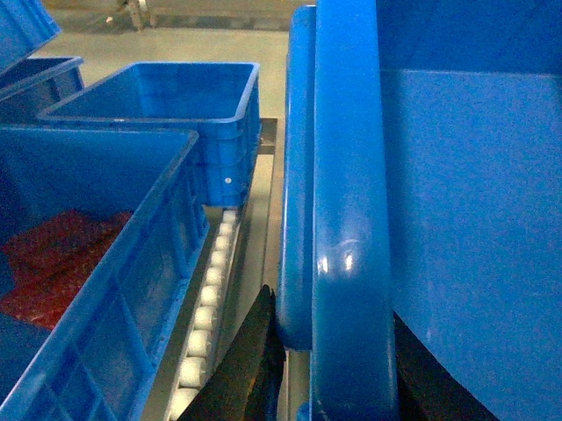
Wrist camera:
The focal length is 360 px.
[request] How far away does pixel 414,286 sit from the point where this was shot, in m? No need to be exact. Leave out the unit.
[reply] 0.23
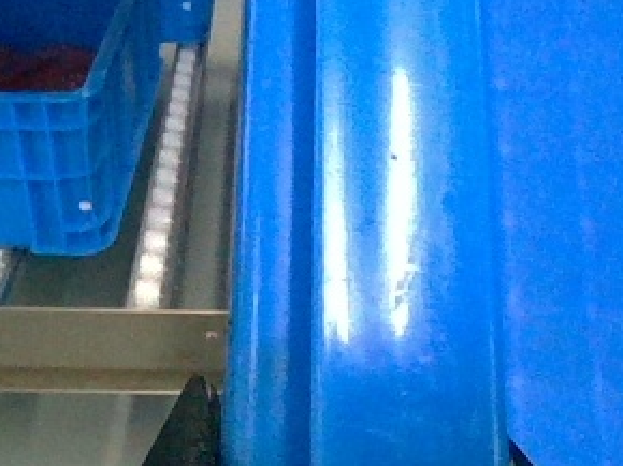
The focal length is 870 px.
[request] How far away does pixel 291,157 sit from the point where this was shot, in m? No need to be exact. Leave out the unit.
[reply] 0.09
